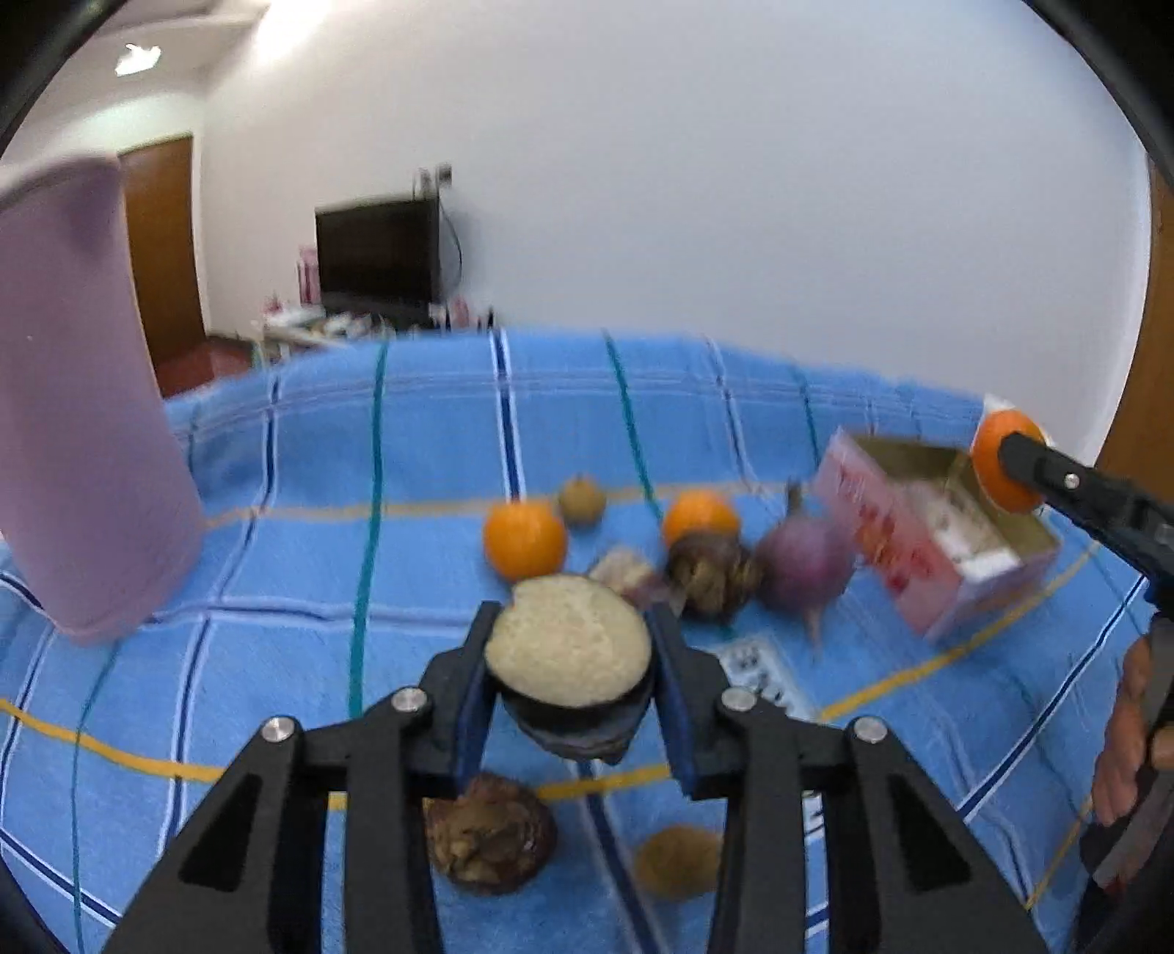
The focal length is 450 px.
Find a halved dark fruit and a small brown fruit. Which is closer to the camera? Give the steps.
Halved dark fruit: at (569, 654), depth ≈ 9.2 cm
Small brown fruit: at (582, 500), depth ≈ 23.7 cm
Depths: 9.2 < 23.7
Closer to the camera: halved dark fruit
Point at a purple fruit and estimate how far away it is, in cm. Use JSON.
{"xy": [804, 562], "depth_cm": 18.1}
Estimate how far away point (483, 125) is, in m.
1.152
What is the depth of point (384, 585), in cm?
19.2
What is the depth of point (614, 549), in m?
0.184
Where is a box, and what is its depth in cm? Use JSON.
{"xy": [925, 544], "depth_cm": 18.6}
